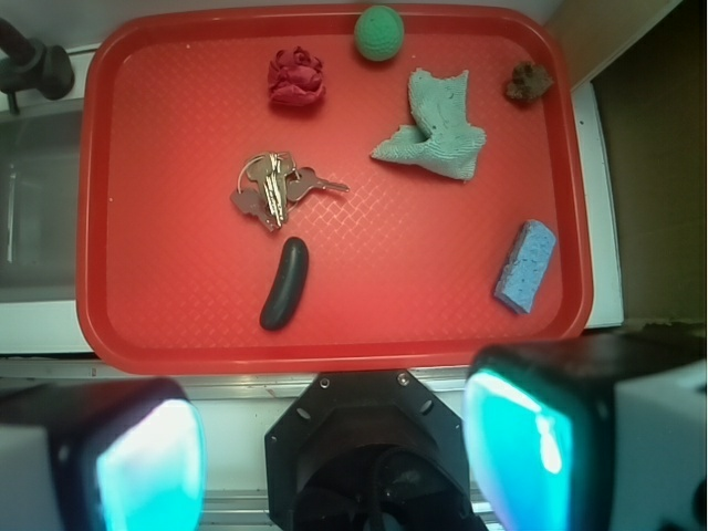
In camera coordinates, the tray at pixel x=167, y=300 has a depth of 28.1 centimeters.
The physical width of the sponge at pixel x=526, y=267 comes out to 3.0 centimeters.
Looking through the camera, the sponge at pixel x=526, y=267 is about 27.6 centimeters away.
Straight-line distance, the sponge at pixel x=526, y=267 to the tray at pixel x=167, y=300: 27.8 centimeters.
